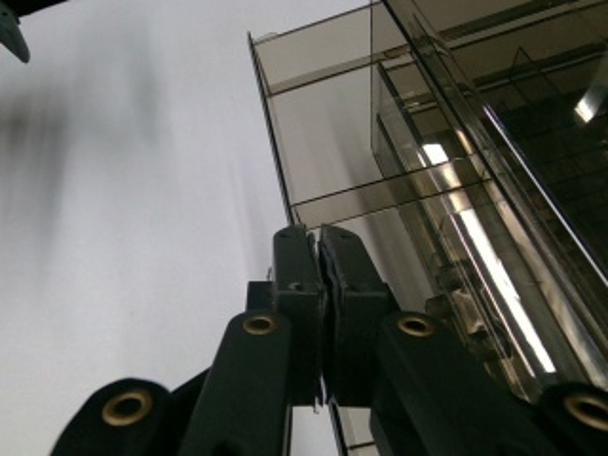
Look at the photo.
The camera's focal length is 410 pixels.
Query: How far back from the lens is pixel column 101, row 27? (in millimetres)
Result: 368 millimetres
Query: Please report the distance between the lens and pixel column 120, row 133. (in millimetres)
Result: 296 millimetres
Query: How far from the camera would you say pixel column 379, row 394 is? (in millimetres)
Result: 75 millimetres
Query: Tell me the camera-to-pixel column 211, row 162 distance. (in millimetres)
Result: 268 millimetres
